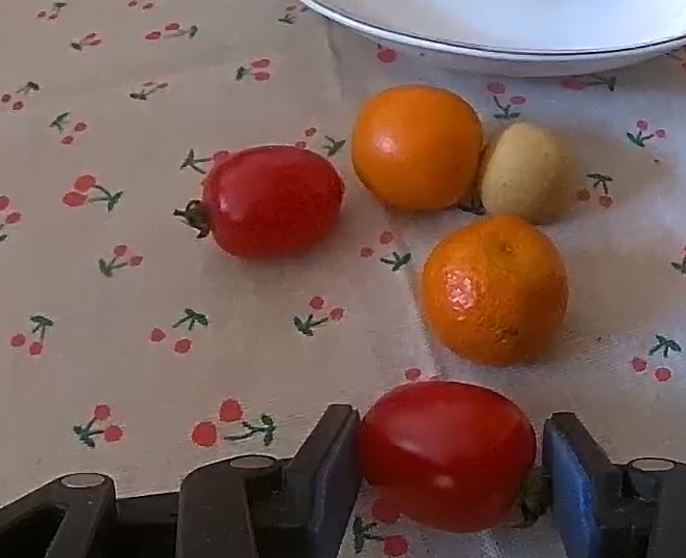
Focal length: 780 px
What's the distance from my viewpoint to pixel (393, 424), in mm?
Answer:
143 mm
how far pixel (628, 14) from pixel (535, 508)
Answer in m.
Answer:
0.174 m
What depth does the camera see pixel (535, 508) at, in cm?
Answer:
15.5 cm
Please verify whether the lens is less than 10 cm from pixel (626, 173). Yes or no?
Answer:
no
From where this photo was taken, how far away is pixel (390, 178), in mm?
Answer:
193 mm
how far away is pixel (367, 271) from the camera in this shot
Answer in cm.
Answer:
19.8 cm
